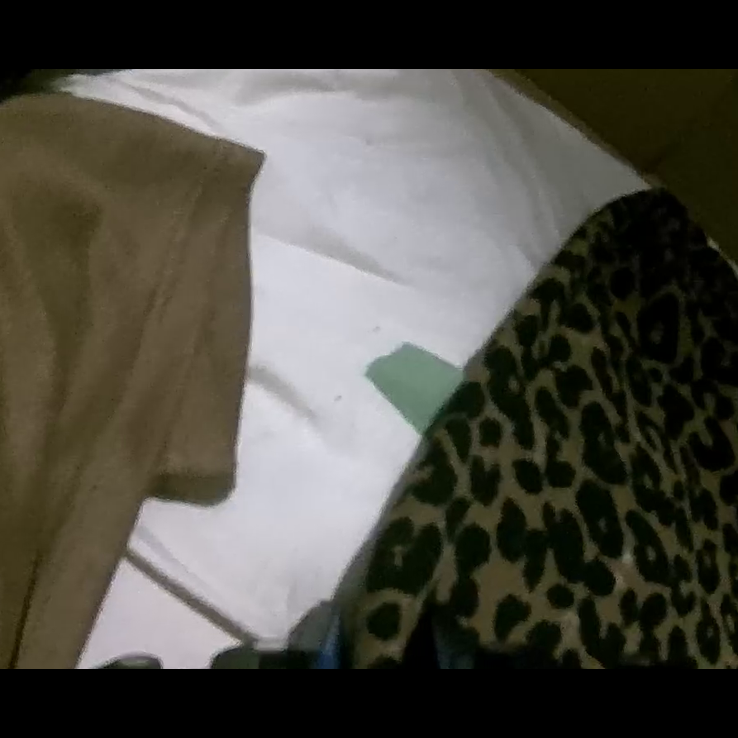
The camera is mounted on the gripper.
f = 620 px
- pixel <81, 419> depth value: 14.1 centimeters
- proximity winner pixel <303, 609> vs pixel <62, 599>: pixel <62, 599>
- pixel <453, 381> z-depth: 24.0 centimeters
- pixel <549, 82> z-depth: 48.5 centimeters
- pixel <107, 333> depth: 15.2 centimeters
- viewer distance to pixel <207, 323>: 17.7 centimeters
